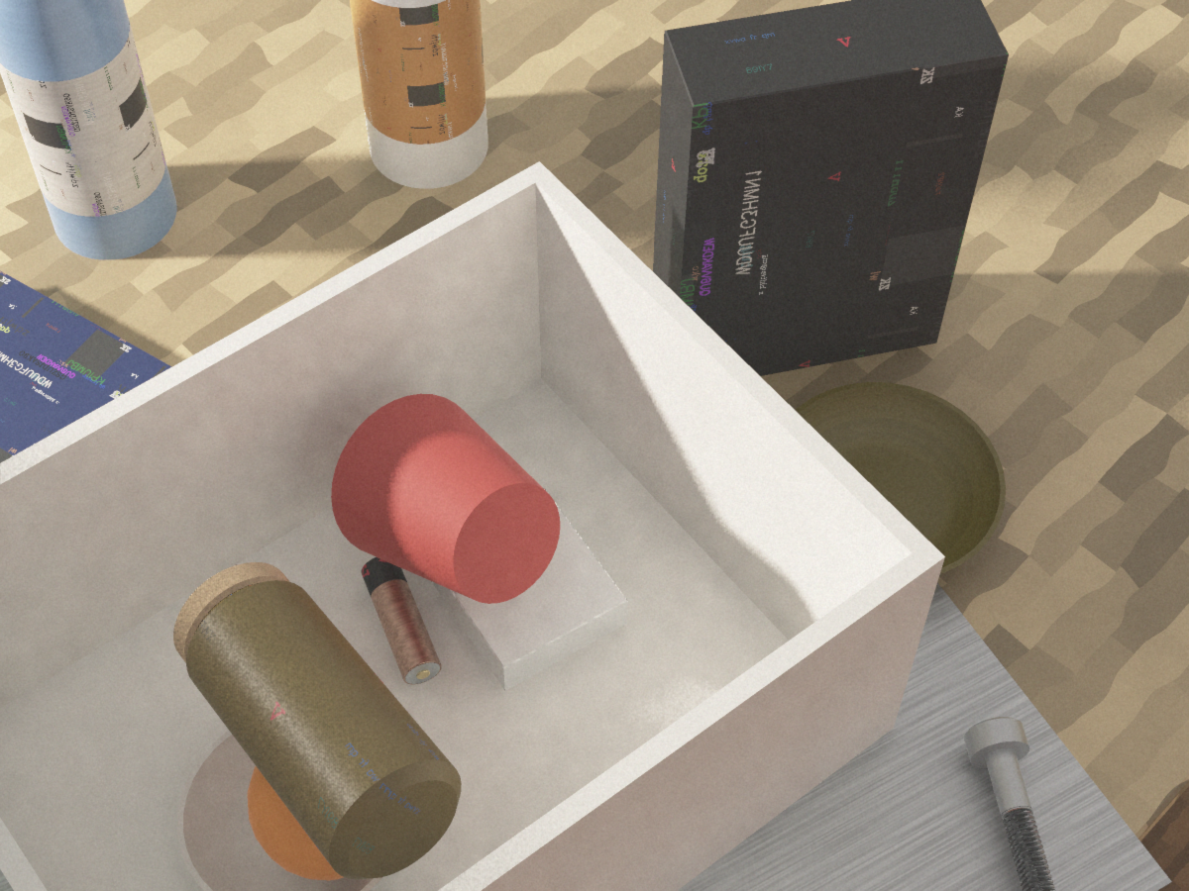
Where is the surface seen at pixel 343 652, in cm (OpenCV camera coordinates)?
(-11.2, 9.2, 84.4)

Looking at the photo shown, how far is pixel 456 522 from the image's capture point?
0.90 meters

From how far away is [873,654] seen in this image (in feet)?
2.86

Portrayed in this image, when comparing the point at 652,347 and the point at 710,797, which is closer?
the point at 710,797

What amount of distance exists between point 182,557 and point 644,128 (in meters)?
0.43

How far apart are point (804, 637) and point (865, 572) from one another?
3.32 inches

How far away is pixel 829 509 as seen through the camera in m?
0.89

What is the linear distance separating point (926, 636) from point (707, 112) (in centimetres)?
30.5

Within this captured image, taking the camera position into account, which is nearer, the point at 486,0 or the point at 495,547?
the point at 495,547

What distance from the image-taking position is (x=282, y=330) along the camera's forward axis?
91.7 centimetres

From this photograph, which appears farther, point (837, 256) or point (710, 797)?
point (837, 256)

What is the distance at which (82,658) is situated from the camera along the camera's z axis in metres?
1.00

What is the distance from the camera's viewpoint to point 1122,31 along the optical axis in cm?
127.8

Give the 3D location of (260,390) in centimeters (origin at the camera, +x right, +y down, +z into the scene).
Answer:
(-16.5, -2.7, 93.8)

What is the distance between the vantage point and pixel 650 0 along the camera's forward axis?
1.29 m

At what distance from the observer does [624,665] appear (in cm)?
99.8

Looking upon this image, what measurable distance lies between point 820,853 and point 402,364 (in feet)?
1.09
